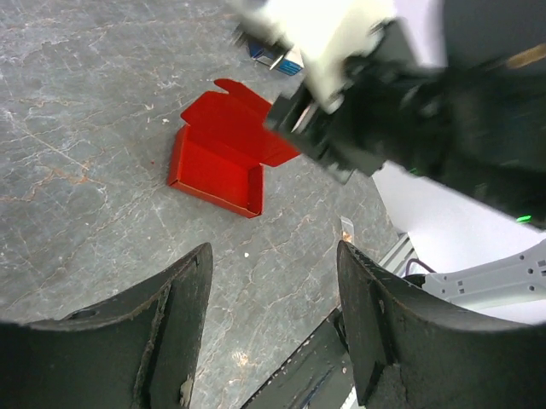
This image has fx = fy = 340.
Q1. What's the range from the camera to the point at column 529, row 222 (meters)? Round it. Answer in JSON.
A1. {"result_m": 0.14}

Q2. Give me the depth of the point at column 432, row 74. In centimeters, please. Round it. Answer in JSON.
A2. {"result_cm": 16}

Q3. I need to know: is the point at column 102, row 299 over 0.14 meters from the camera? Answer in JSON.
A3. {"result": true}

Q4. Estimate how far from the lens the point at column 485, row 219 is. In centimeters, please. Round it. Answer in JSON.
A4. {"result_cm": 73}

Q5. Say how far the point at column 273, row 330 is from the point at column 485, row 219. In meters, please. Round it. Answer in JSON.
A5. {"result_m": 0.56}

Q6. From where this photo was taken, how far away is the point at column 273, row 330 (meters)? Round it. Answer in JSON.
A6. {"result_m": 0.45}

